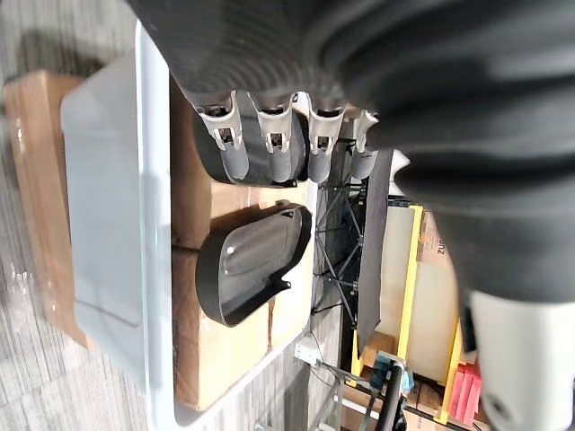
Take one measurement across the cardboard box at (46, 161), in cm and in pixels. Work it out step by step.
Physical size ≈ 49.9 cm
Edge pixels: (41, 71), (55, 325)
Apparent size = sqrt((55 - 41)^2 + (325 - 71)^2) = 254 px
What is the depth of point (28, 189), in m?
0.49
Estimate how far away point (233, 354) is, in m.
0.40
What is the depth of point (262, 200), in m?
0.43
